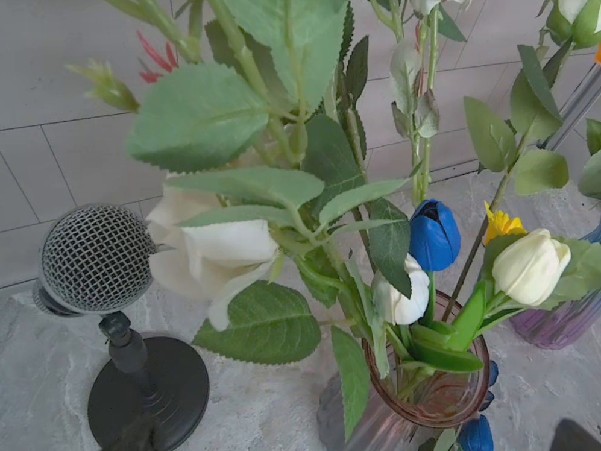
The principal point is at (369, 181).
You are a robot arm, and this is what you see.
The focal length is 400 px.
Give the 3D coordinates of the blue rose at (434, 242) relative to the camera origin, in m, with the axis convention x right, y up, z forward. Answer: (0.043, -0.023, 0.230)
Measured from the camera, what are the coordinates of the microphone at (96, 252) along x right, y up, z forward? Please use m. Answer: (-0.123, -0.023, 0.190)
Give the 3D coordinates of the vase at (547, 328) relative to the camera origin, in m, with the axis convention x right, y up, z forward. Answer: (0.250, -0.159, 0.534)
